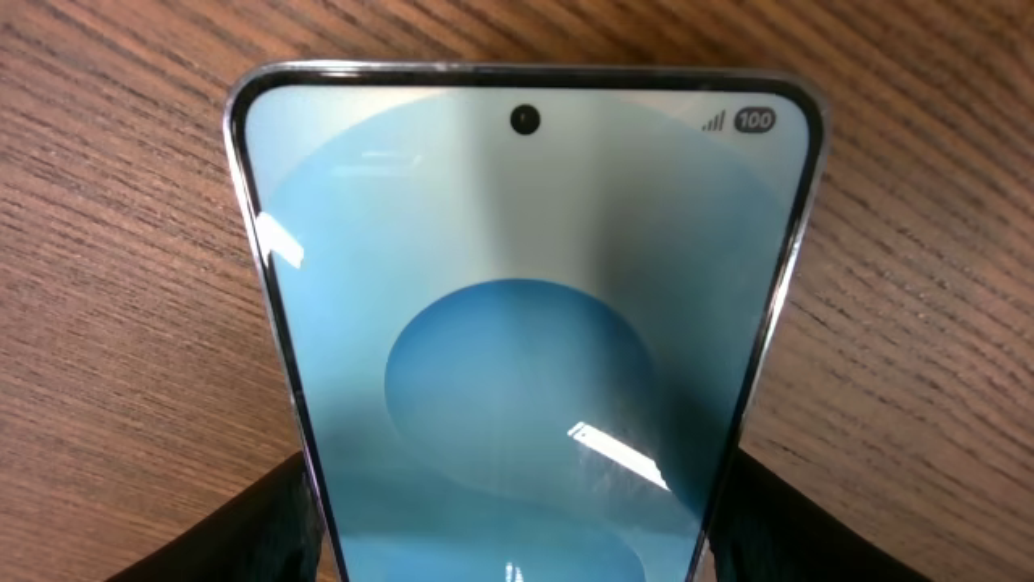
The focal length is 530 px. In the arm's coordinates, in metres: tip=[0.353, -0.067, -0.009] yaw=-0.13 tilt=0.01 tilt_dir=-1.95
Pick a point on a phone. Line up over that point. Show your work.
Phone: pixel (525, 223)
Where the gripper would land: (512, 478)
Gap right in the picture ≈ 0.002 m
Gap up in the picture ≈ 0.050 m
Picture right, in the arm's axes = (cos(yaw), sin(yaw)) = (cos(-0.13), sin(-0.13)) = (0.992, -0.130)
Picture up, in the arm's axes = (-sin(yaw), cos(yaw)) = (0.130, 0.992)
Move = gap right × picture right + gap up × picture up = 0.002 × (0.992, -0.130) + 0.050 × (0.130, 0.992) = (0.008, 0.049) m
New position = tip + move = (0.353, -0.067) + (0.008, 0.049) = (0.361, -0.018) m
Length of the move = √(0.008² + 0.049²) = 0.050 m
Lined up already (within 0.02 m)? 0.050 ≥ 0.02, so no
